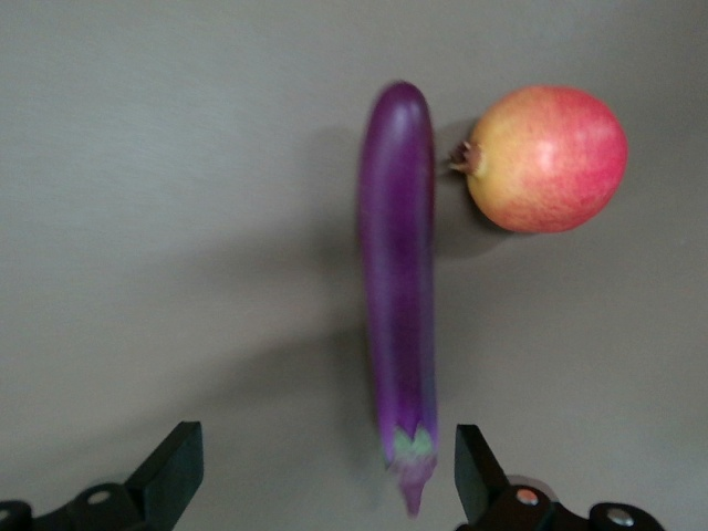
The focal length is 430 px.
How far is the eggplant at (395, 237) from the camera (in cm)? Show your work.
Physical span ≈ 22.8 cm
Edges: (394, 83), (398, 485)
Span in the image = √((398 − 394)² + (485 − 83)²) = 402 px
Distance = focal length × physical span / span in the image = 430 × 22.8 / 402 = 24.4 cm
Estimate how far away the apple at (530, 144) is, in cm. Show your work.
Physical span ≈ 7.6 cm
Edges: (492, 106), (597, 212)
Span in the image = √((597 − 492)² + (212 − 106)²) = 149 px
Distance = focal length × physical span / span in the image = 430 × 7.6 / 149 = 21.9 cm
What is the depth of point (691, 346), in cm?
32.8
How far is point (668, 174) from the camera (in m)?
0.29
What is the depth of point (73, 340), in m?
0.23
